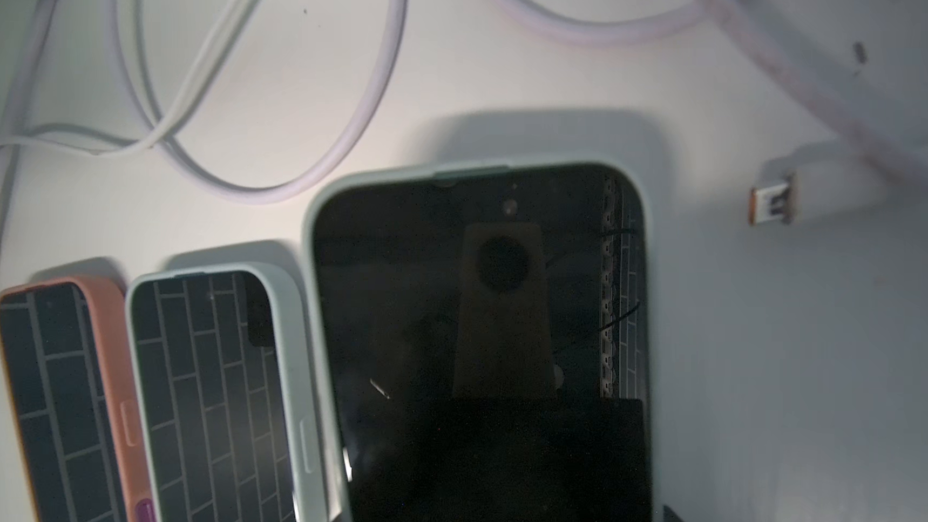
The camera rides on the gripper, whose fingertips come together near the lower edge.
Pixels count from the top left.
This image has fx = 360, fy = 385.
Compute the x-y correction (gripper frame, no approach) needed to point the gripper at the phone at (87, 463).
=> 16.9 centimetres to the left, 3.0 centimetres down
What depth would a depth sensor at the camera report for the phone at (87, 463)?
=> 14.9 centimetres
